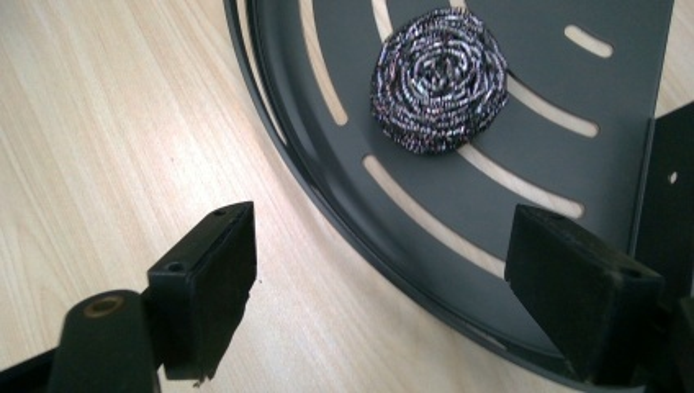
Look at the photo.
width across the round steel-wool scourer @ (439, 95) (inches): 2.2
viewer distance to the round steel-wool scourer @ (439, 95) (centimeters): 14.6
